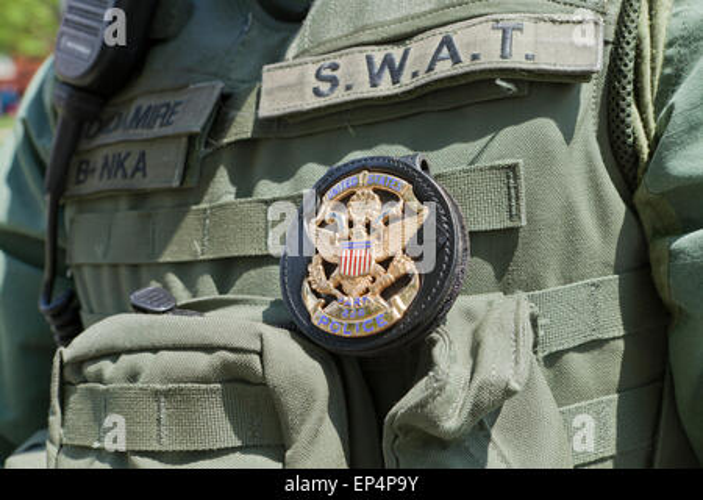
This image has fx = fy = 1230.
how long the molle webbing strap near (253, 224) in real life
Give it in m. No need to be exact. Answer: Maybe 0.21 m.
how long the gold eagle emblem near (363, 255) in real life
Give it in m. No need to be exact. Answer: Maybe 0.07 m.
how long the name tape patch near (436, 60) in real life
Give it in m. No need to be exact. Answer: Maybe 0.14 m.
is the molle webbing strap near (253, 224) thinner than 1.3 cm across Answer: nope
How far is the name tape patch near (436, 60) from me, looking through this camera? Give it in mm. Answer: About 516 mm from the camera.
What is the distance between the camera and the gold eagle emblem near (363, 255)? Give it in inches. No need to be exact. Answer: 20 in, roughly.
